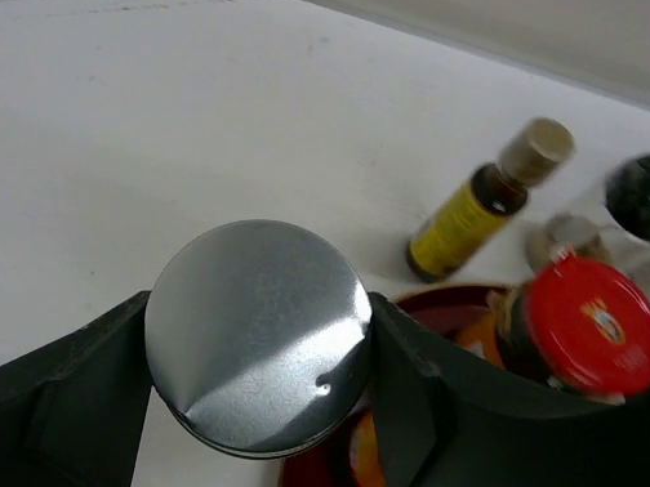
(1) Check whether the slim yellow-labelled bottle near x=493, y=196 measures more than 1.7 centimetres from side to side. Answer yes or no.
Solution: yes
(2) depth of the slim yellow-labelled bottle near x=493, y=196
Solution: about 291 millimetres
